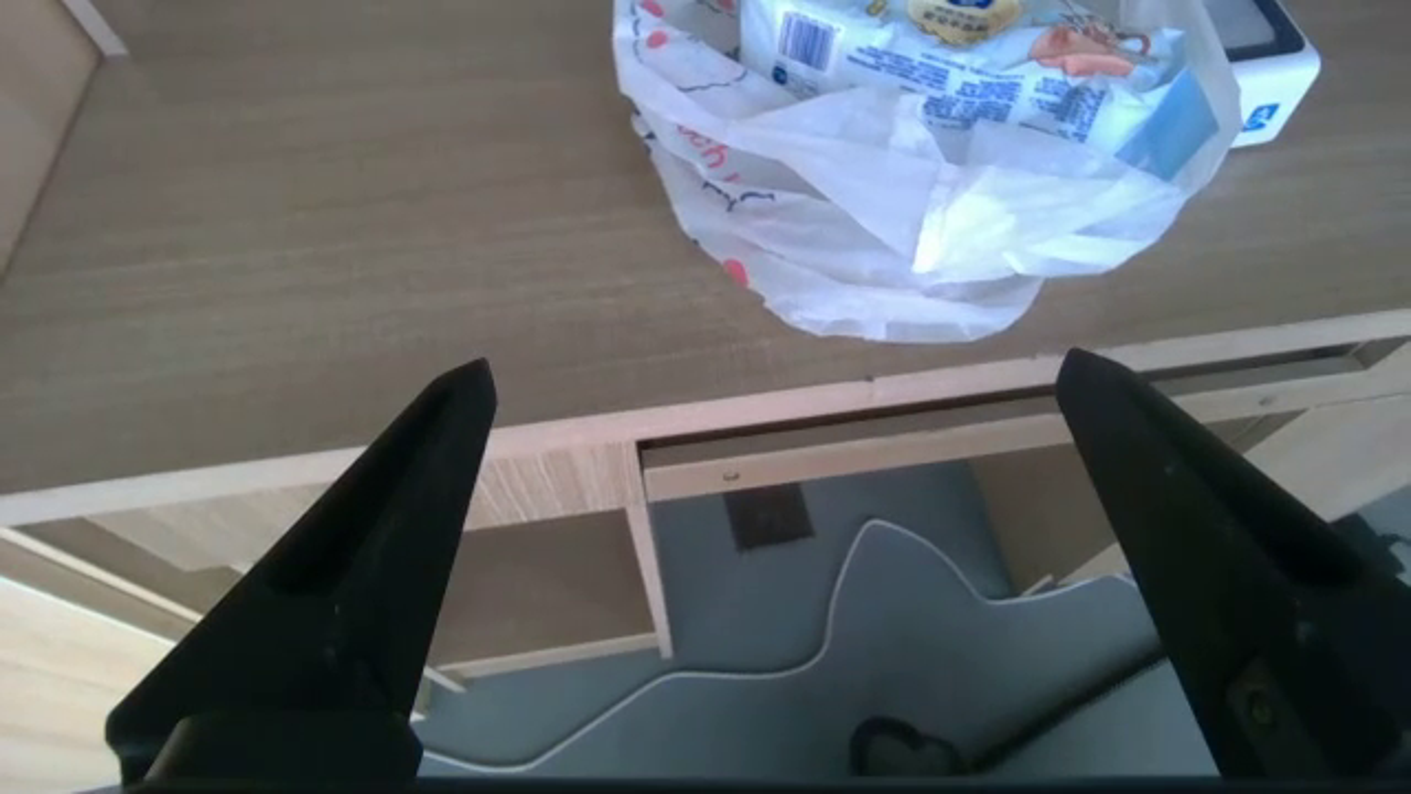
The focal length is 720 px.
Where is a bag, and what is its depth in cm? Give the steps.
Location: (894, 228)
Endpoints: (658, 170), (1215, 170)
Span in the image = 1215 - 658 = 557 px
True span ≈ 26.5 cm
Depth = focal length · true span / span in the image = 720 · 26.5 / 557 = 34.3 cm
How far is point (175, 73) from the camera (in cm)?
46.5
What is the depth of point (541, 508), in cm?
44.8
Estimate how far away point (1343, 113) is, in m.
0.480
